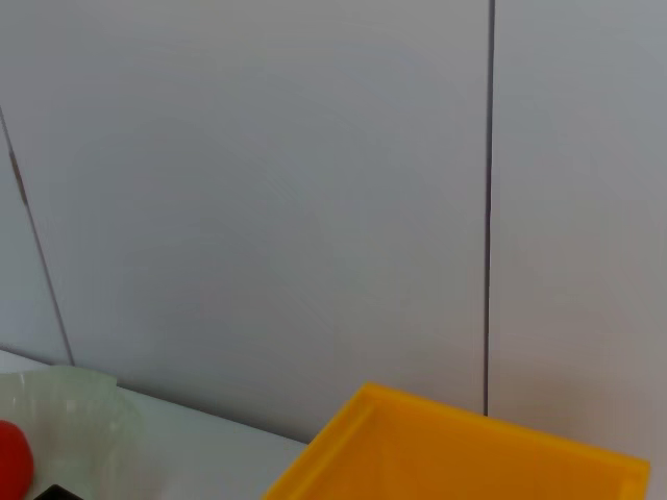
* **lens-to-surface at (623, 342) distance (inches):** 13.8
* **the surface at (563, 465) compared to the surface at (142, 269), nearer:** surface at (563, 465)
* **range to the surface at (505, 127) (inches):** 13.1
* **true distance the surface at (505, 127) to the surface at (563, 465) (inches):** 6.8
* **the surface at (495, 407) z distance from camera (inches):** 16.1
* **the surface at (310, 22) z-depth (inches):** 14.2
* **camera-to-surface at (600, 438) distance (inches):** 14.9
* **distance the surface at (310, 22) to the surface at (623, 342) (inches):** 9.8
